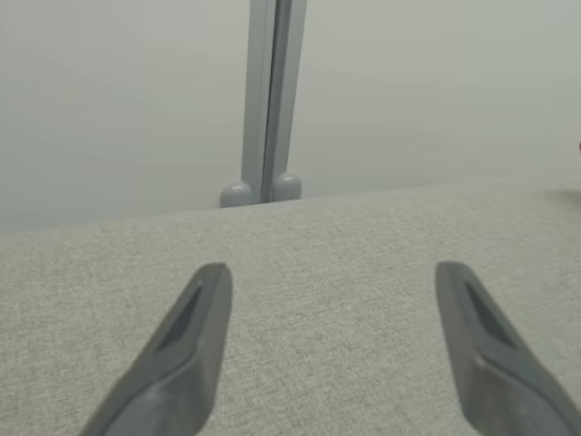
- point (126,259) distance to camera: 27.3 cm
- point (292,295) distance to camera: 24.6 cm
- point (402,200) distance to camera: 36.3 cm
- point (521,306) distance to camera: 24.9 cm
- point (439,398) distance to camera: 19.3 cm
